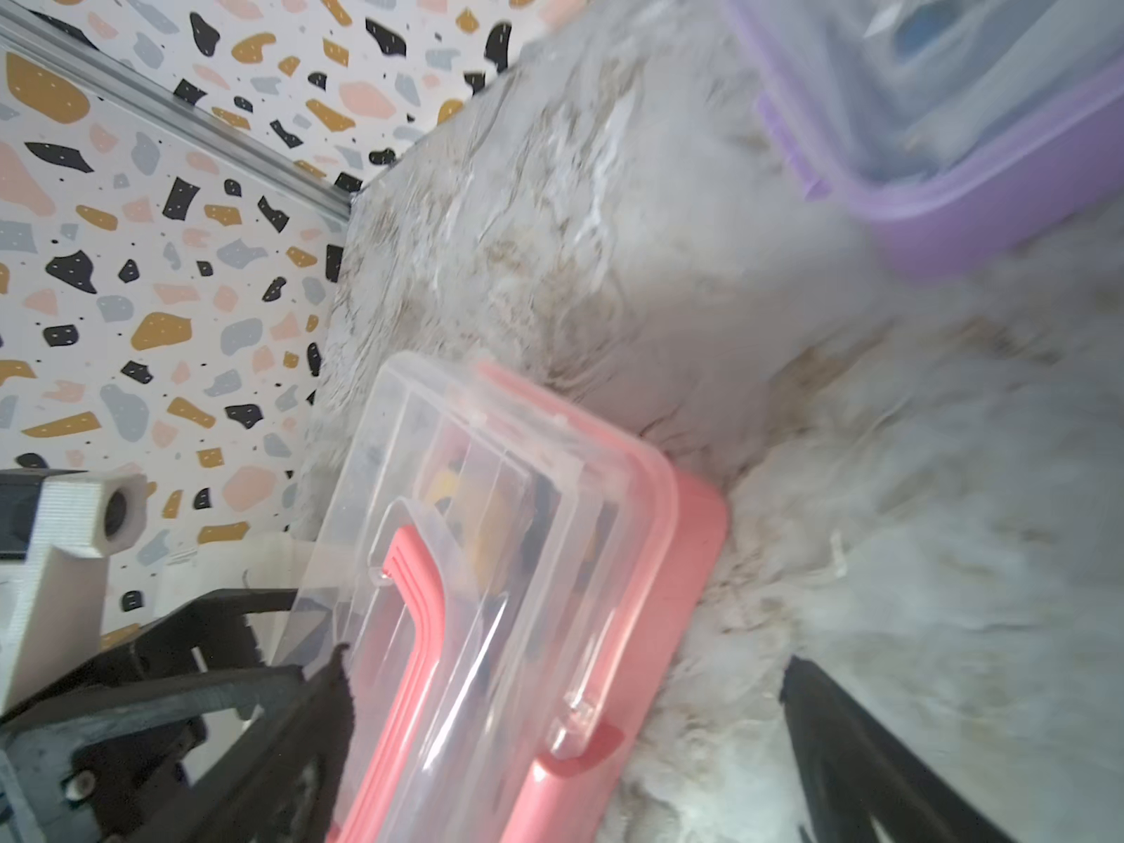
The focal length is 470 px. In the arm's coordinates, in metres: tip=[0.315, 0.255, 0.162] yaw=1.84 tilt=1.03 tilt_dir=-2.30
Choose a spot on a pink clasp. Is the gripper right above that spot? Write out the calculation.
Pink clasp: at (572, 754)
Where the gripper would land: (807, 644)
Error right in the image ~ -0.061 m
Error up in the image ~ -0.034 m
Image right, in the arm's axes = (cos(yaw), sin(yaw)) = (cos(1.84), sin(1.84)) = (-0.266, 0.964)
Image up, in the arm's axes = (-sin(yaw), cos(yaw)) = (-0.964, -0.266)
Move = error right * image right + error up * image up = -0.061 * (-0.266, 0.964) + (-0.034) * (-0.964, -0.266) = (0.049, -0.050) m
New position = tip + move = (0.315, 0.255) + (0.049, -0.050) = (0.364, 0.205) m
Length of the move = sqrt(0.049**2 + (-0.050)**2) = 0.070 m
Lined up (within 0.02 m)? 0.070 >= 0.02, so no
